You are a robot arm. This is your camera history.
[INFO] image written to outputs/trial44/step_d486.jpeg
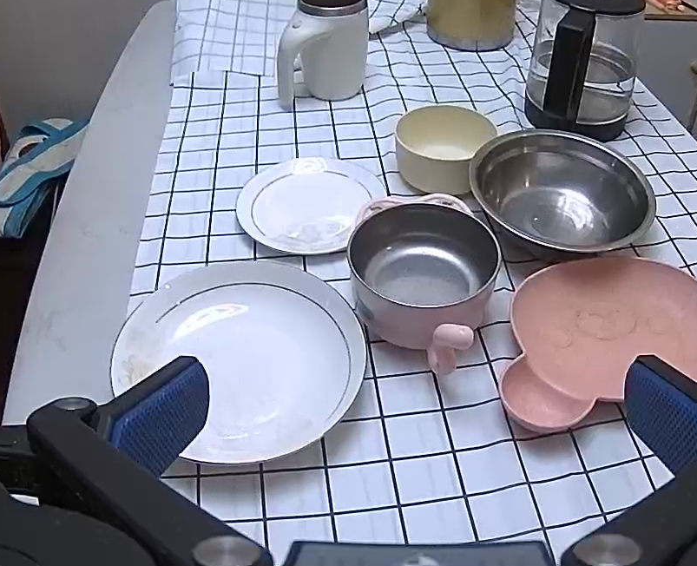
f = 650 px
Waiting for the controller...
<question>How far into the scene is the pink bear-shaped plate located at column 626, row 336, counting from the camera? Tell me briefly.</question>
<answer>0.528 m, roughly.</answer>
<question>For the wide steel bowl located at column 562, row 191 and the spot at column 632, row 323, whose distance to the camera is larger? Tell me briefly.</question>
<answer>It's the wide steel bowl located at column 562, row 191.</answer>
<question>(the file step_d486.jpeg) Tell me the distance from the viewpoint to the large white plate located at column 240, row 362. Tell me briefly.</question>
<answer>Somewhere near 0.524 m.</answer>
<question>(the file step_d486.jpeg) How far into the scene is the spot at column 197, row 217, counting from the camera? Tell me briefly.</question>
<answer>It's 0.660 m away.</answer>
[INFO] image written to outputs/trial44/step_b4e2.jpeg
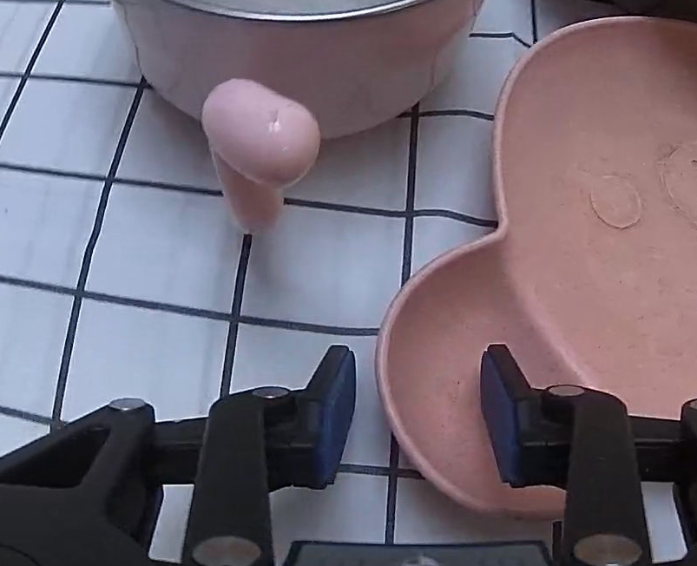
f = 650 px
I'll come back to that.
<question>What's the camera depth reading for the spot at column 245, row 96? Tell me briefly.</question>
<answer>I'd estimate 0.119 m.</answer>
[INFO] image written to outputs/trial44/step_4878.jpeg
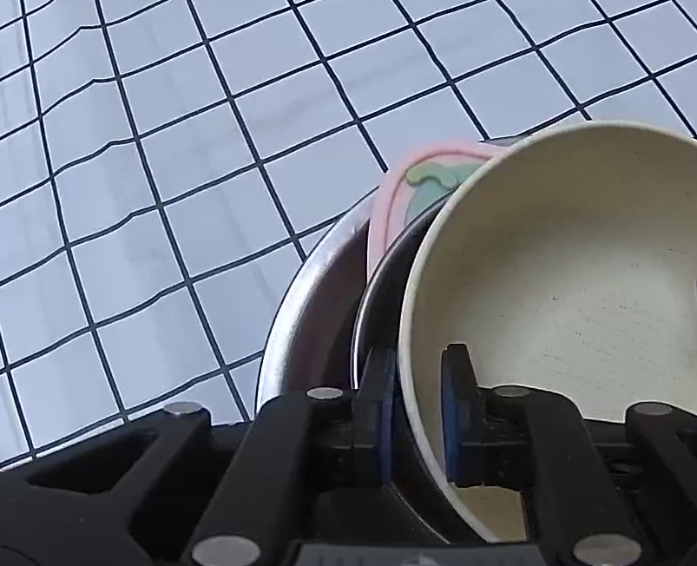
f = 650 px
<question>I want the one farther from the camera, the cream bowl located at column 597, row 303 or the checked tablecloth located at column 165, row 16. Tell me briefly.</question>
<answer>The checked tablecloth.</answer>
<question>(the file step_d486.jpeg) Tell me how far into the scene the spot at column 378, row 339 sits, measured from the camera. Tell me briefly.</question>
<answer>The depth is 0.545 m.</answer>
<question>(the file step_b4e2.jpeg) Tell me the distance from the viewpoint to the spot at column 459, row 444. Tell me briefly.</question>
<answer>0.149 m.</answer>
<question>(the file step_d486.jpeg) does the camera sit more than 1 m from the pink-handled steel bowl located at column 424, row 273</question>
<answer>no</answer>
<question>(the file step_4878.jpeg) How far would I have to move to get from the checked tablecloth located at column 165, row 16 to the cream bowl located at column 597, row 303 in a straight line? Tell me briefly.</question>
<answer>It comes to 0.251 m.</answer>
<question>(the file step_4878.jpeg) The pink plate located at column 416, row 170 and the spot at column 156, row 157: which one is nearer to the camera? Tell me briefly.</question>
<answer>Should be the pink plate located at column 416, row 170.</answer>
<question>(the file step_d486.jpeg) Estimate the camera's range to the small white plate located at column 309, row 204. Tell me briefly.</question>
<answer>About 0.671 m.</answer>
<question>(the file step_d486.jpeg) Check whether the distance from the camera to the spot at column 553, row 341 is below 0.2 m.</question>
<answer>no</answer>
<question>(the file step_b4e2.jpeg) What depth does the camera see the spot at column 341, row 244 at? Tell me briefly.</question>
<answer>The spot at column 341, row 244 sits about 0.190 m away.</answer>
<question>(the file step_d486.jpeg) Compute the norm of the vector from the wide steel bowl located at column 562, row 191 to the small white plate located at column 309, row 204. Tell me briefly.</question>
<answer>Somewhere around 0.268 m.</answer>
